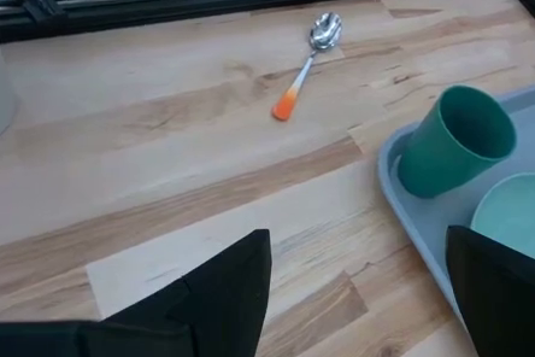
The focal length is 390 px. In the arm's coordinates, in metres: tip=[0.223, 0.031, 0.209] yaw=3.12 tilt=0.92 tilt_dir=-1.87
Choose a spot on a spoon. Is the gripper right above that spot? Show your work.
Spoon: pixel (324, 33)
Spot straight below the gripper: (235, 340)
Error right in the image ≈ 0.064 m
Error up in the image ≈ 0.342 m
Image right, in the arm's axes = (cos(yaw), sin(yaw)) = (cos(3.12), sin(3.12)) = (-1.000, 0.022)
Image up, in the arm's axes = (-sin(yaw), cos(yaw)) = (-0.022, -1.000)
Move = error right × image right + error up × image up = 0.064 × (-1.000, 0.022) + 0.342 × (-0.022, -1.000) = (-0.072, -0.341) m
Target = tip + move = (0.223, 0.031) + (-0.072, -0.341) = (0.151, -0.310) m
Distance to move = √((-0.072)² + (-0.341)²) = 0.349 m
Lined up (within 0.02 m)? 0.349 ≥ 0.02, so no
